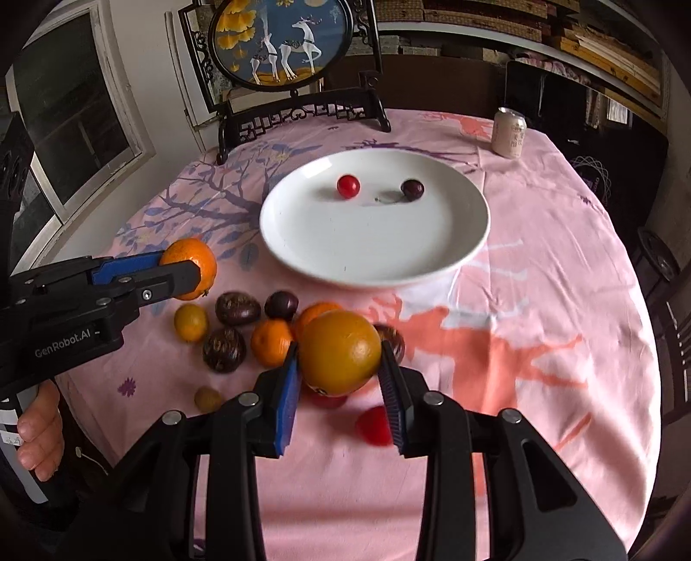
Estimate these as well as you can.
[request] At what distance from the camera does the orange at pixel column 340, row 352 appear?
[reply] ~10.2 cm
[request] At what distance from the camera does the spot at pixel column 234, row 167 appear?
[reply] ~47.4 cm
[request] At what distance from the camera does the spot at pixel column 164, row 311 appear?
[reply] ~25.4 cm
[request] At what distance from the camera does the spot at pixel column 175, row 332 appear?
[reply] ~23.5 cm
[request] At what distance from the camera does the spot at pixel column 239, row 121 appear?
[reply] ~50.1 cm
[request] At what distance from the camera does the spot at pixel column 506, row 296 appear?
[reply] ~21.2 cm
